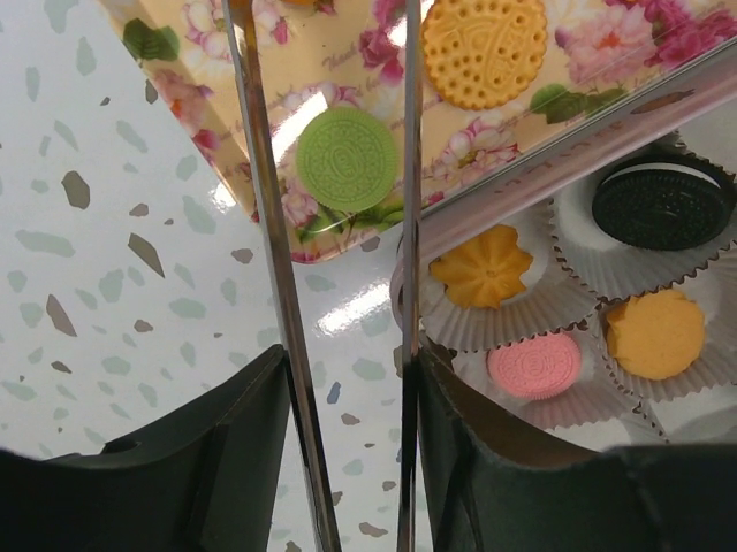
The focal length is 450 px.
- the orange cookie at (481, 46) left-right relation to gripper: Right.
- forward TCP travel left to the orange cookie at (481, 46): 0.097 meters.
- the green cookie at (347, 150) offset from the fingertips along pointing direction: 0.090 meters.
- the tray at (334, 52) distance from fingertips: 0.124 meters.
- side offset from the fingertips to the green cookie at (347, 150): Left 0.004 meters.
